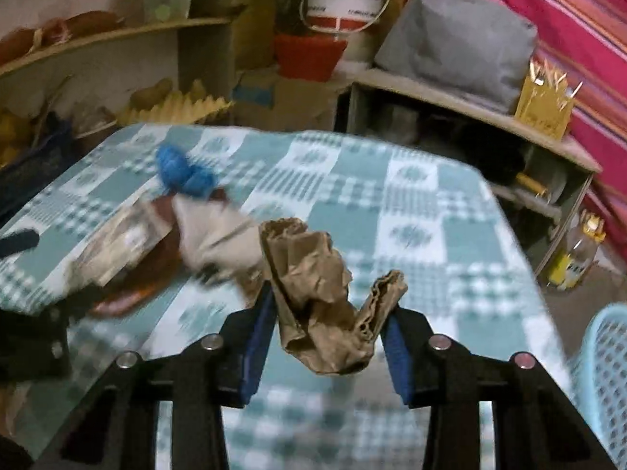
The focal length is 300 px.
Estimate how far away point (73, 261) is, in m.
0.225
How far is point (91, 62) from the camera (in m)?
0.554
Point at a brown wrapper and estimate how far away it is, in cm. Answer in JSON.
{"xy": [332, 337], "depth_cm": 9.6}
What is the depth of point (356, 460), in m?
0.133
